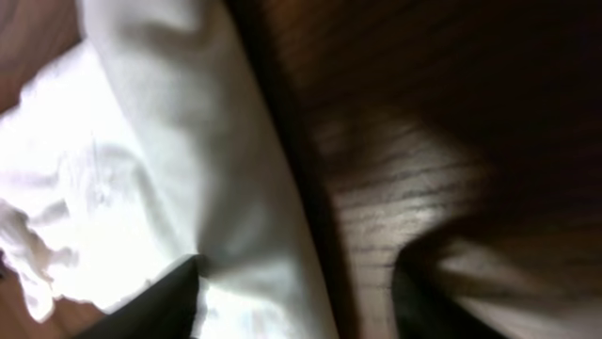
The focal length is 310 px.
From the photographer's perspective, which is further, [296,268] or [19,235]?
[19,235]

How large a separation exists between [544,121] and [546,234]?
0.026m

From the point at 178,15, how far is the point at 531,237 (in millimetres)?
105

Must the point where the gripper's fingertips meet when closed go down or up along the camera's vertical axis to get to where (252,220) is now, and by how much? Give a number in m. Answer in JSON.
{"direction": "up", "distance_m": 0.019}

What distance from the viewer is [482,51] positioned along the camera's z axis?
0.062 metres

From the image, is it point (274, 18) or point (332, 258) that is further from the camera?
point (332, 258)

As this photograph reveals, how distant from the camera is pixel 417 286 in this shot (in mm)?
74

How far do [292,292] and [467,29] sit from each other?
85mm

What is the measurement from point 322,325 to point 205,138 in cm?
7.3

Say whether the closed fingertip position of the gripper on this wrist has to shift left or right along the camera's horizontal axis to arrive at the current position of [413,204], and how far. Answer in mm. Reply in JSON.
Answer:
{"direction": "right", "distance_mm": 31}

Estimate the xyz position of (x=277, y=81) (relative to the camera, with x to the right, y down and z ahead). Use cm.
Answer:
(-0.6, -2.6, 9.1)

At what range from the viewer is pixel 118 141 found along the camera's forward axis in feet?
0.392

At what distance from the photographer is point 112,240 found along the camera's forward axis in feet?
0.466

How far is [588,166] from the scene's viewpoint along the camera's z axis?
0.196ft

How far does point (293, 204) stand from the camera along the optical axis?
0.314 feet

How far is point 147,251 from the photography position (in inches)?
5.04

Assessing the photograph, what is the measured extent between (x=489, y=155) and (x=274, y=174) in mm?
57

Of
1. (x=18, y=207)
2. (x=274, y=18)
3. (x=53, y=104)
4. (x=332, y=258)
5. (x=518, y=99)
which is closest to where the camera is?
(x=518, y=99)

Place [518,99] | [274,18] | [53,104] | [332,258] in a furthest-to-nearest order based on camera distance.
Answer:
[53,104] → [332,258] → [274,18] → [518,99]

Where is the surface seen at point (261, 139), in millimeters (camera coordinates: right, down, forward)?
(-11, -8, 92)

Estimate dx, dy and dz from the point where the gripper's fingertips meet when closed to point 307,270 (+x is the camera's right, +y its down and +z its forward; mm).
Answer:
(3, -2, 3)

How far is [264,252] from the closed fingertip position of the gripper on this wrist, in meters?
0.013

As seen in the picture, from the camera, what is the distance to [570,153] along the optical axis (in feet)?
0.199

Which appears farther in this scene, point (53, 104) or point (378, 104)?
point (53, 104)

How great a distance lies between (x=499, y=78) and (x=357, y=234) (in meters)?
0.057

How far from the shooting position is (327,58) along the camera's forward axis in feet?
0.263

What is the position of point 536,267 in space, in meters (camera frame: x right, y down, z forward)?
(0.057, 0.024, 0.072)
